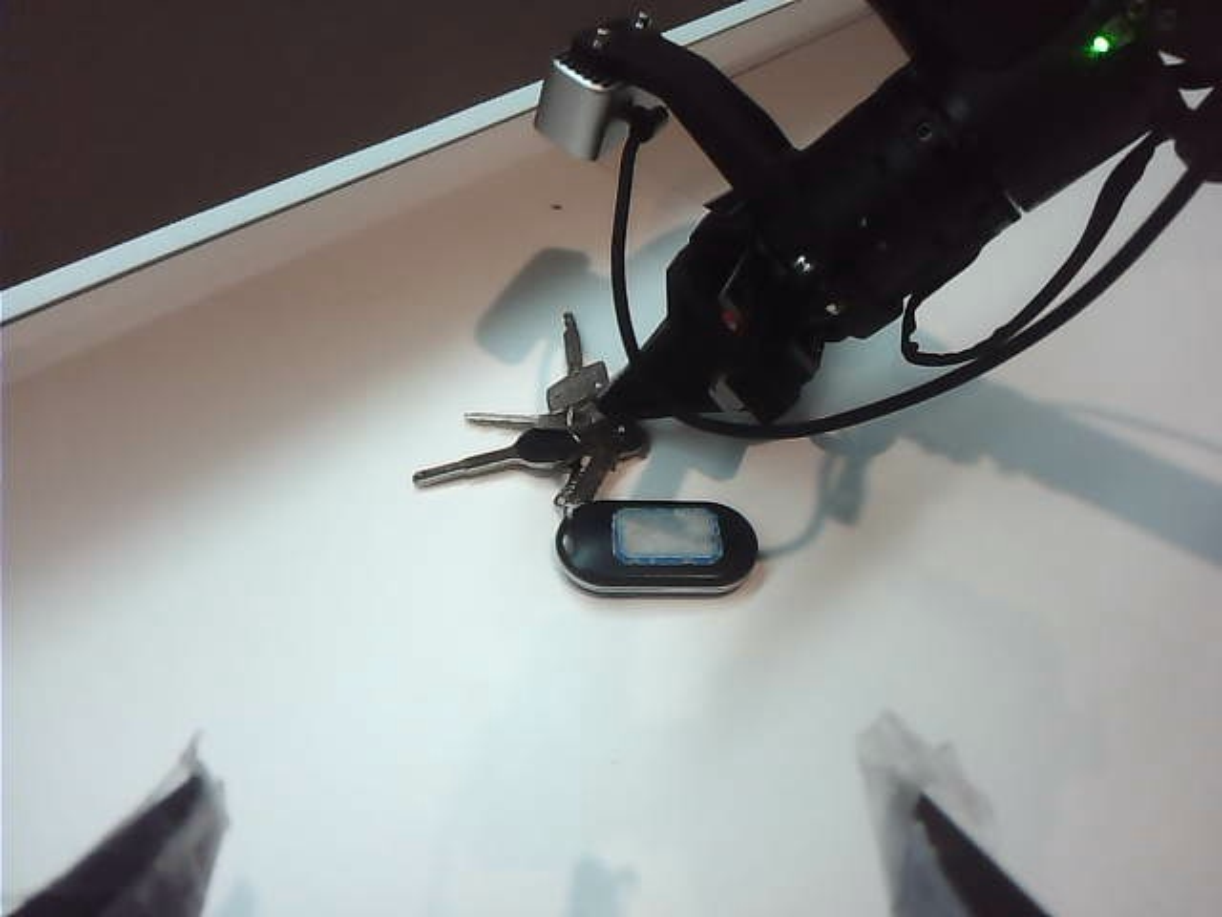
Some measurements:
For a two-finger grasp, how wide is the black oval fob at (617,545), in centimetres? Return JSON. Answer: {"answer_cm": 3.4}
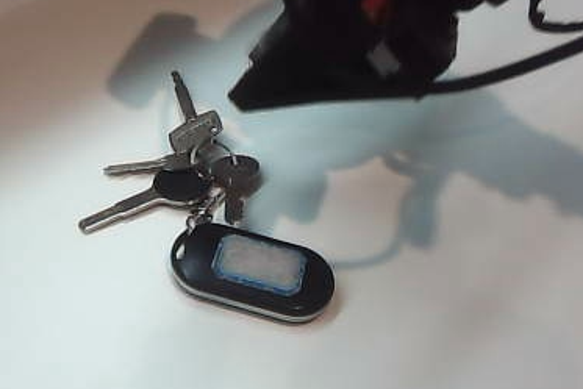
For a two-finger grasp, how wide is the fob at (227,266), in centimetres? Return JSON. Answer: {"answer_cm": 3.3}
